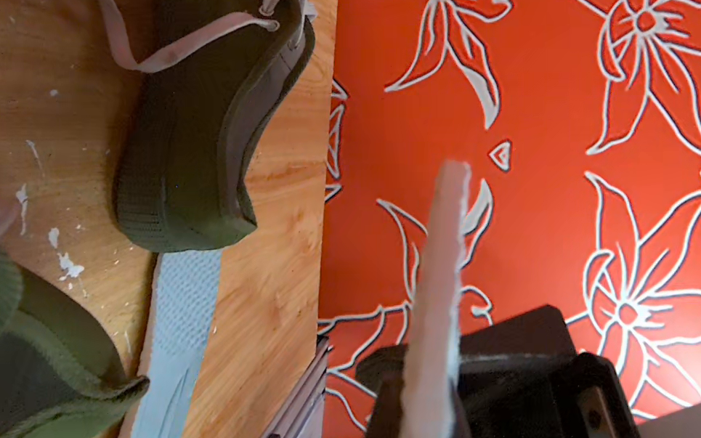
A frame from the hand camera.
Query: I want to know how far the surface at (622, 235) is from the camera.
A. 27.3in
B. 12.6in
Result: A.
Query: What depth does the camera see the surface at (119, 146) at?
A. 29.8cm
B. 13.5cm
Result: A.
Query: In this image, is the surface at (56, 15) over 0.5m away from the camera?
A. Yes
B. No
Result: B.
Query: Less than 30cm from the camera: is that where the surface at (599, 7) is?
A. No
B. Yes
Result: A.
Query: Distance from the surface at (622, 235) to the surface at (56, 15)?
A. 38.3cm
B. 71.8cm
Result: B.
